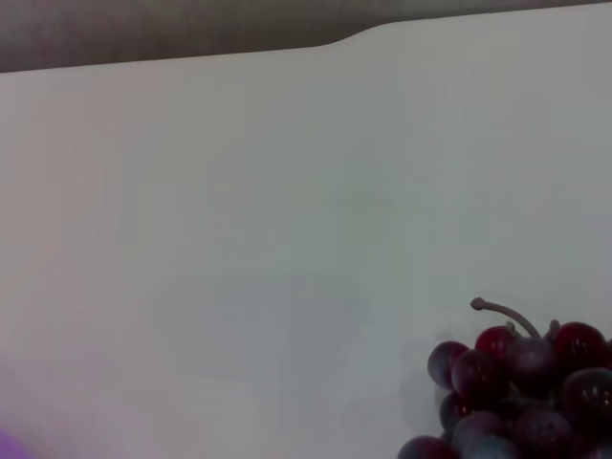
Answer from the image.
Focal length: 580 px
- What's the depth of the spot at <84, 229> in this frame (cm)?
- roughly 36.7 cm
- Depth comparison between the spot at <247, 155> and the spot at <555, 218>: which is farther?
- the spot at <247, 155>
- What's the spatial distance between the spot at <165, 436> and the spot at <555, 218> (cm)?
- roughly 21.8 cm
- Compute the depth of the spot at <299, 414> in camera coordinates. (Unit: cm)
- roughly 25.2 cm
